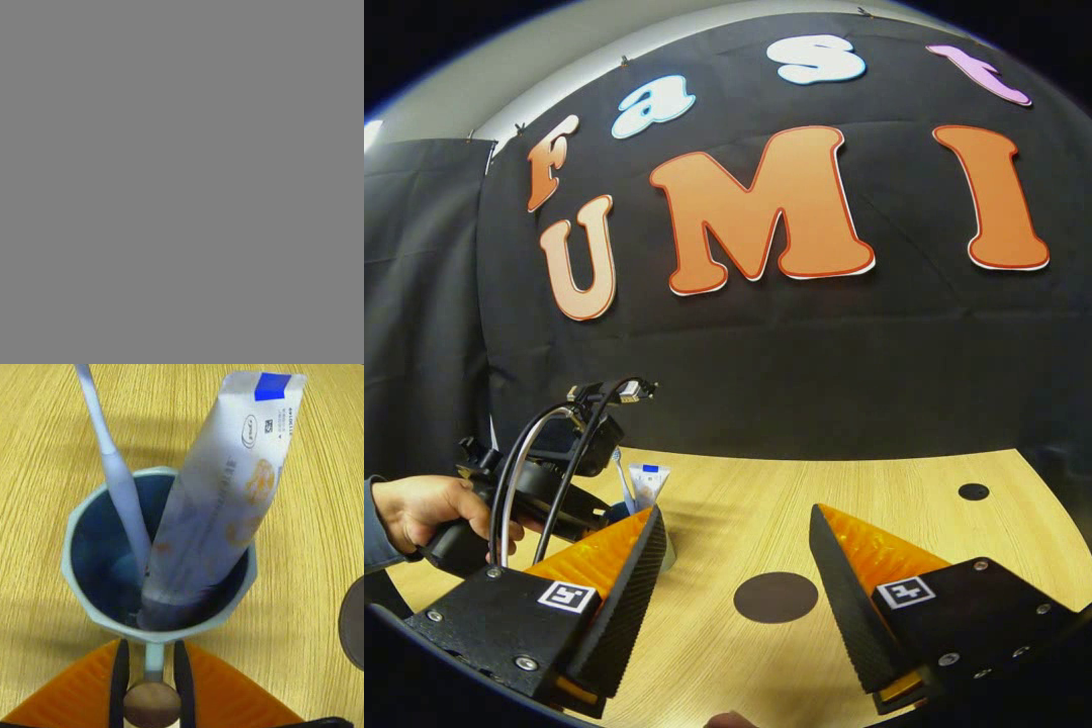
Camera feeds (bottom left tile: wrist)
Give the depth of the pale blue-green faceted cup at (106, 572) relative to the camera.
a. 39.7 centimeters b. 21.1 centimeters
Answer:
b. 21.1 centimeters
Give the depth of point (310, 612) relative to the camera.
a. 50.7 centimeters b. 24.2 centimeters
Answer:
b. 24.2 centimeters
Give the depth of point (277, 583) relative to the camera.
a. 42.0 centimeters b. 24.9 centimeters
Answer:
b. 24.9 centimeters
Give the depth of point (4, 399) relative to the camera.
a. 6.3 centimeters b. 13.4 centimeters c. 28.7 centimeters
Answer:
c. 28.7 centimeters
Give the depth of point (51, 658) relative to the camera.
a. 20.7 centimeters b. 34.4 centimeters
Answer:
a. 20.7 centimeters
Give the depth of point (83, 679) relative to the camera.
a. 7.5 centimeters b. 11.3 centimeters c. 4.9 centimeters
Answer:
b. 11.3 centimeters
